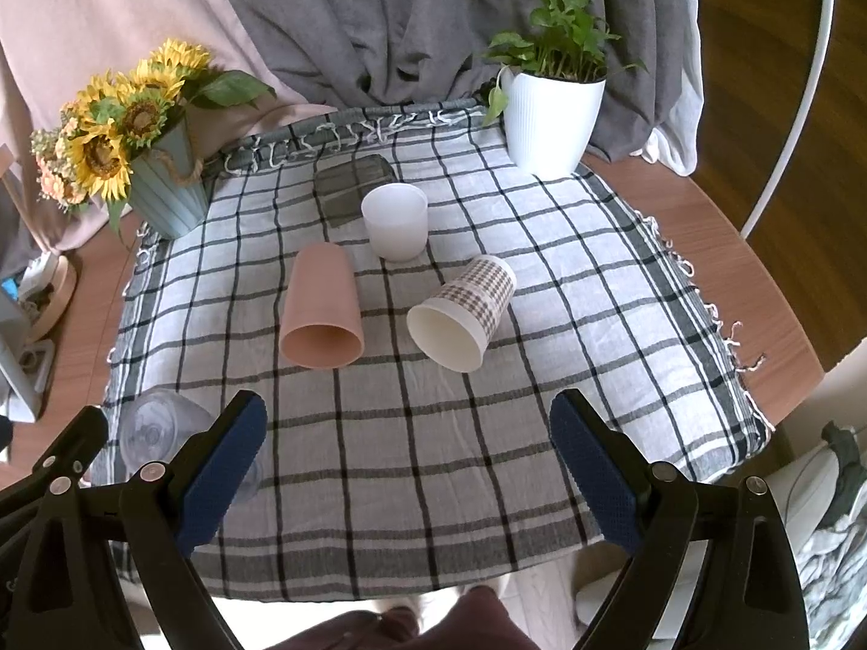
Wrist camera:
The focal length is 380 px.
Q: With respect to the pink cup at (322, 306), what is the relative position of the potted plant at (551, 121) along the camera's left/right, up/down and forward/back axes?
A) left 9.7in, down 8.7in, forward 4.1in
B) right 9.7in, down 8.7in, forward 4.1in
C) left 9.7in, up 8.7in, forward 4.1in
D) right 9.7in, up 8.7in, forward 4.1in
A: D
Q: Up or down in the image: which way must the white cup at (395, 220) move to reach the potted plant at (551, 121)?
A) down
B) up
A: B
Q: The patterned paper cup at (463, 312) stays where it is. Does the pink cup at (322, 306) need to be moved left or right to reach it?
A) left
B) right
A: B
